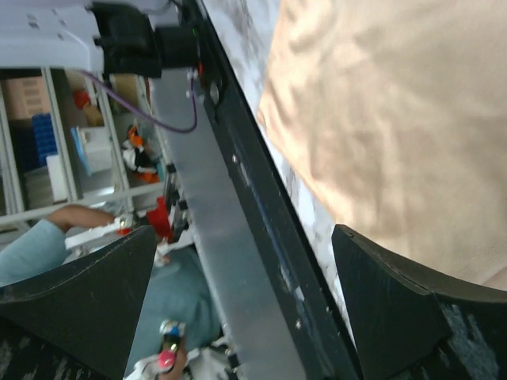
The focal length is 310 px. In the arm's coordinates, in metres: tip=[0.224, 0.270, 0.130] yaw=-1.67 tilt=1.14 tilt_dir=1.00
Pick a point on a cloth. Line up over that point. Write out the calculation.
Cloth: pixel (383, 106)
Spot straight below the gripper: (410, 184)
Offset right in the picture ≈ -0.031 m
Offset up in the picture ≈ 0.044 m
Picture right, in the arm's axes = (cos(yaw), sin(yaw)) = (cos(-1.67), sin(-1.67)) = (-0.099, -0.995)
Picture up, in the arm's axes = (-sin(yaw), cos(yaw)) = (0.995, -0.099)
Move = offset right * picture right + offset up * picture up = -0.031 * (-0.099, -0.995) + 0.044 * (0.995, -0.099) = (0.047, 0.026) m
New position = tip + move = (0.224, 0.270) + (0.047, 0.026) = (0.271, 0.296) m
Distance to move = sqrt(0.047^2 + 0.026^2) = 0.054 m
Lined up before moving (within 0.02 m)? 0.054 >= 0.02, so no
